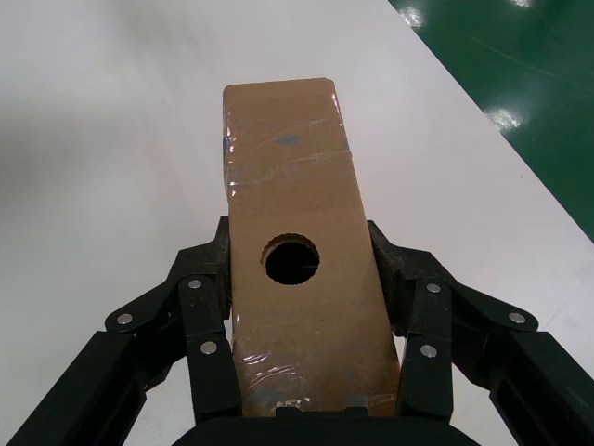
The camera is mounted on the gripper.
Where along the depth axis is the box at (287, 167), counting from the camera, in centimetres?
Depth: 15.8 cm.

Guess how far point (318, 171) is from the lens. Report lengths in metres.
Looks like 0.157 m.

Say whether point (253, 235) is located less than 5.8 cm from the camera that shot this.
no

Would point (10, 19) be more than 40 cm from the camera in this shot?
yes

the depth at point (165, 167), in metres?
Around 0.429 m.

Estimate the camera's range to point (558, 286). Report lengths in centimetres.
Estimated at 37.1 cm.

